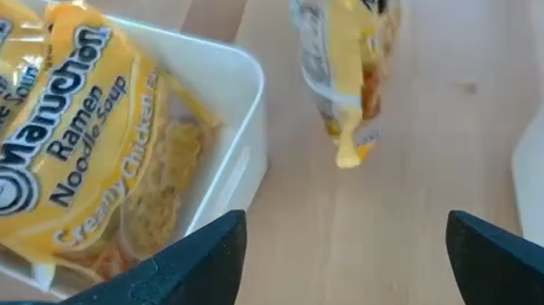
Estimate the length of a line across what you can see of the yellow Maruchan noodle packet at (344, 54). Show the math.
Physical size ≈ 3.8 cm
Endpoints: (302, 58), (381, 51)
Apparent size = sqrt((381 - 302)^2 + (58 - 51)^2) = 79 px
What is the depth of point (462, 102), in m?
0.27
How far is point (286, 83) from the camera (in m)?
0.28
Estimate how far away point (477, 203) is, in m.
0.24
